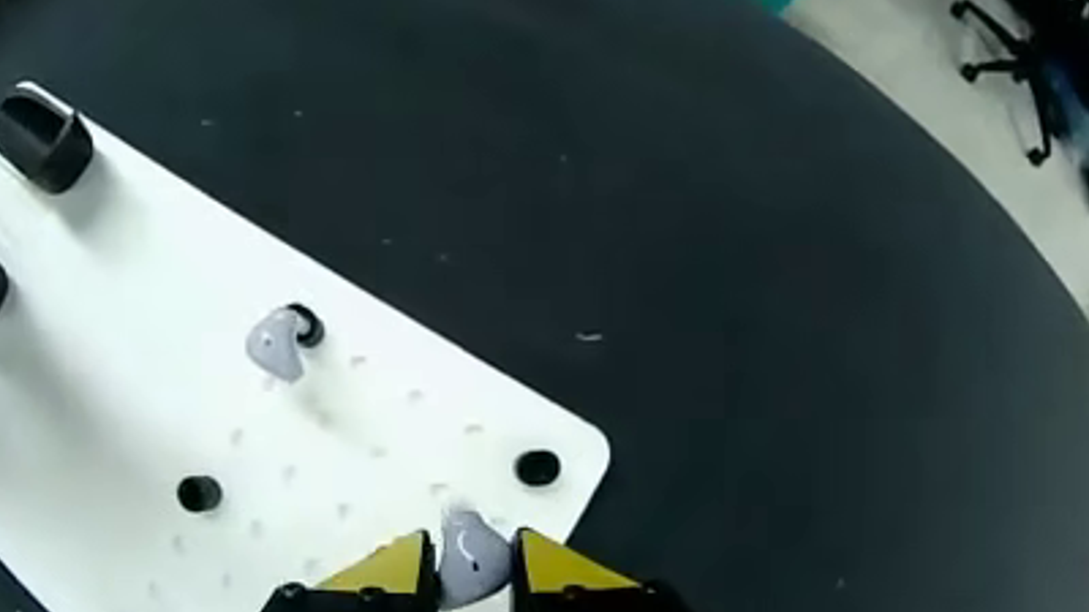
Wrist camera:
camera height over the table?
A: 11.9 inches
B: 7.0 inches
B
